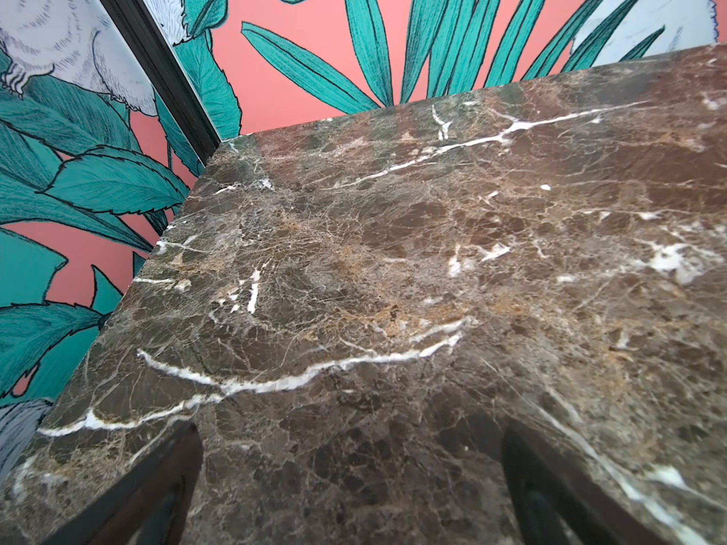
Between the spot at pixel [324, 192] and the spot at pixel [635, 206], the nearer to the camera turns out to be the spot at pixel [635, 206].
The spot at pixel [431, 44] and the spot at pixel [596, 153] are twenty-two centimetres apart.
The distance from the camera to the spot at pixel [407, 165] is twenty-nine centimetres.
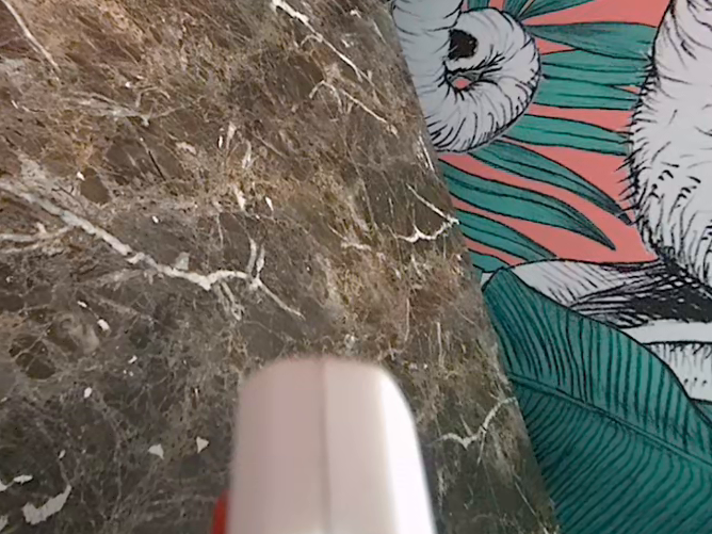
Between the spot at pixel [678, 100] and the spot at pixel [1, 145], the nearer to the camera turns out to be the spot at pixel [1, 145].
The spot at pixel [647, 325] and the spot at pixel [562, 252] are eleven centimetres apart.
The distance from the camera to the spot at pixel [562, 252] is seventy-nine centimetres.
